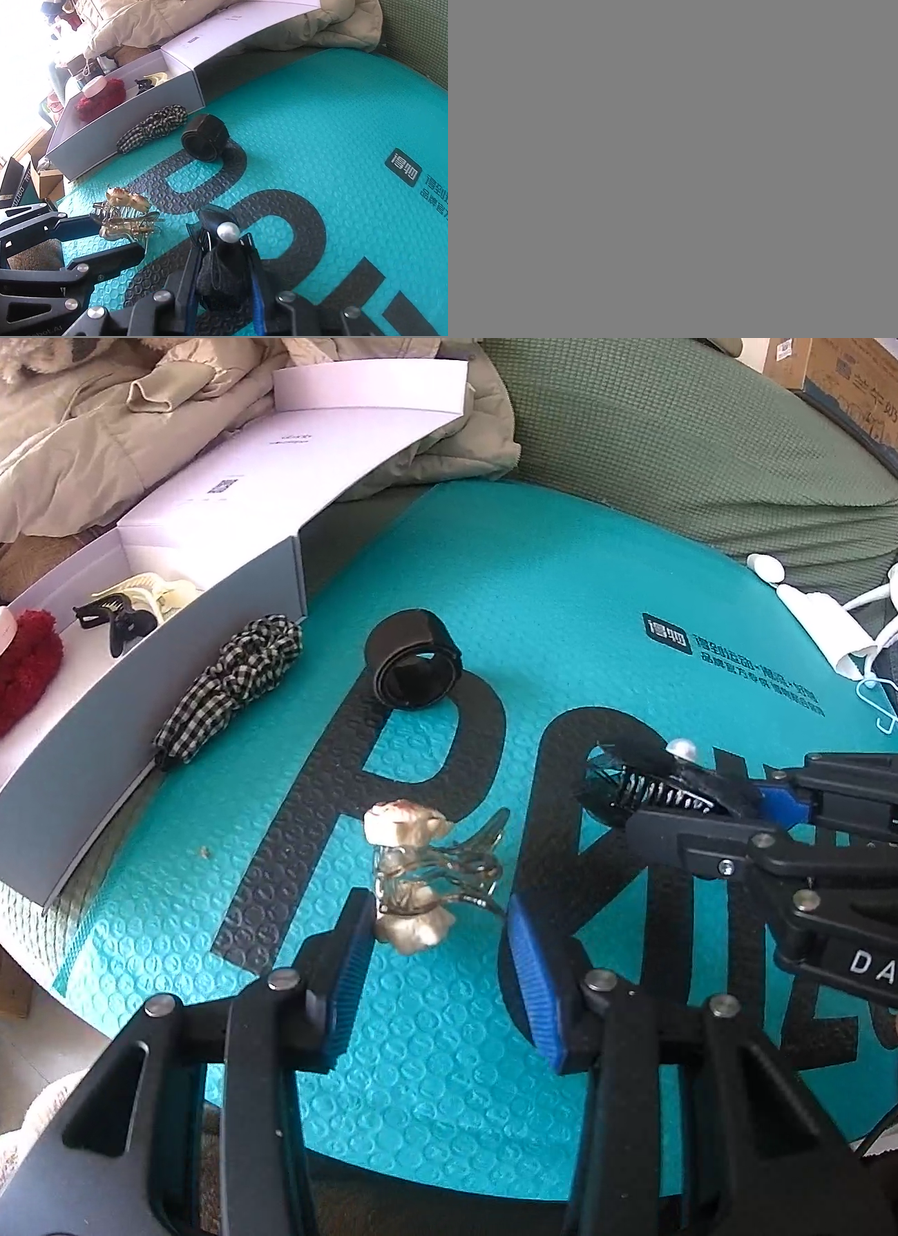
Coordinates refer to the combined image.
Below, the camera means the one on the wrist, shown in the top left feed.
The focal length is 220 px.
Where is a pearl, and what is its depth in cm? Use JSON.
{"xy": [228, 231], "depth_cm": 10.3}
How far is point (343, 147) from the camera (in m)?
0.19
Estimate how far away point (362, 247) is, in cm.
13.6
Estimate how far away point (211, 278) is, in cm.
9.7
